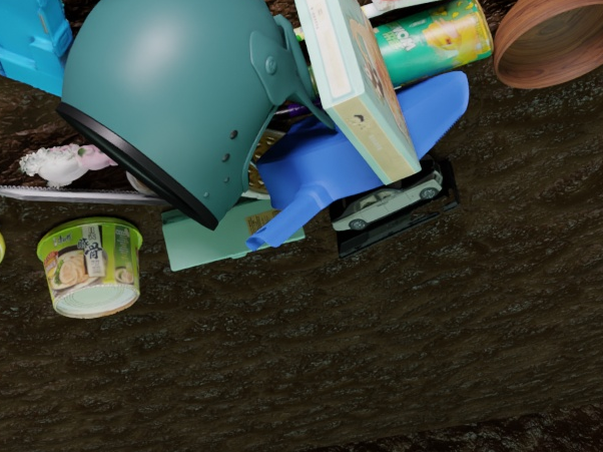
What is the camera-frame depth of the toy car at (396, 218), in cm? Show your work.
Opposite edges: (334, 230), (454, 174)
Real size parallel to the image plane ≈ 18.3 cm
Size in the image = √((454 − 334)² + (230 − 174)²) = 132 px
Focal length ≈ 920 px
Distance from the camera = focal length × real size / size in the image = 920 × 18.3 / 132 = 127.5 cm
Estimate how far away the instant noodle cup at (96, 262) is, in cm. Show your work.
Opposite edges: (36, 248), (140, 248)
Real size parallel to the image plane ≈ 14.3 cm
Size in the image = 140 − 36 = 104 px
Distance from the camera = focal length × real size / size in the image = 920 × 14.3 / 104 = 126.5 cm
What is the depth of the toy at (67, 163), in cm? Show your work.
Opposite edges: (22, 171), (112, 160)
Real size parallel to the image plane ≈ 10.4 cm
Size in the image = √((112 − 22)² + (171 − 160)²) = 91 px
Distance from the camera = focal length × real size / size in the image = 920 × 10.4 / 91 = 105.1 cm
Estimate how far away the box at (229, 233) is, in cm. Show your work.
Opposite edges: (162, 235), (277, 211)
Real size parallel to the image plane ≈ 16.0 cm
Size in the image = √((277 − 162)² + (235 − 211)²) = 117 px
Distance from the camera = focal length × real size / size in the image = 920 × 16.0 / 117 = 125.8 cm
